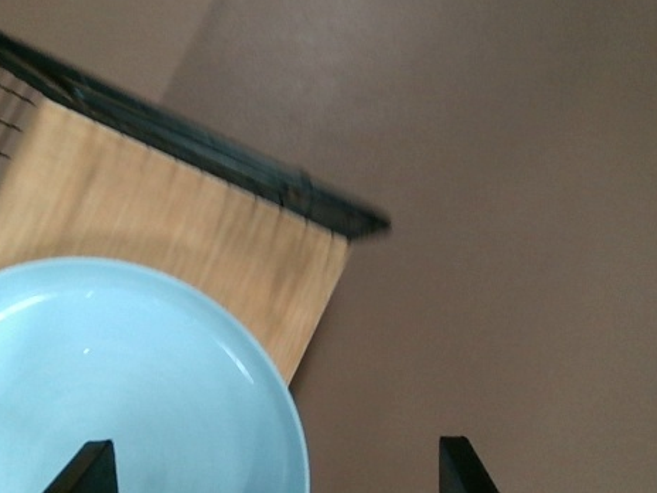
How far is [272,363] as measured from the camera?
214mm

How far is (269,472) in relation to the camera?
0.220m

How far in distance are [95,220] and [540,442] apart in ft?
1.159

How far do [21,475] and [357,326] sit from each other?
0.238m

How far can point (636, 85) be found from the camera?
41.8 centimetres

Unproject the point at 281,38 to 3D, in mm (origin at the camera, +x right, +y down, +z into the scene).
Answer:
(-35, -151, 397)

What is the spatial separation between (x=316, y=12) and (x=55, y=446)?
327mm

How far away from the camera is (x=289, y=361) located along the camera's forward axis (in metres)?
0.238

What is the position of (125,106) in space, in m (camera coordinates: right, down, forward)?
(-0.086, -0.059, 0.228)

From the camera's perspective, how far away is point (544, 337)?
0.413 metres

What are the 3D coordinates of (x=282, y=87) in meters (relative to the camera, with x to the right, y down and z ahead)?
(-0.034, -0.116, 0.397)

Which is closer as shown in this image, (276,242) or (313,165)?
(276,242)

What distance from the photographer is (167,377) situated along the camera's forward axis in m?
0.222

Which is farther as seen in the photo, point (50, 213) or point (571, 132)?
point (571, 132)

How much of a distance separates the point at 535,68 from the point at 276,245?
282 mm

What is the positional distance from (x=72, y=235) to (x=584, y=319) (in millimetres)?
359

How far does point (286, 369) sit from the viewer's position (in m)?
0.238

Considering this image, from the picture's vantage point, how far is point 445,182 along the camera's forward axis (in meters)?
0.407

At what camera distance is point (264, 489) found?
22.1cm

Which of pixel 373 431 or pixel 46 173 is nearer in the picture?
pixel 46 173

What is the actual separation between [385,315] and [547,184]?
0.155 metres
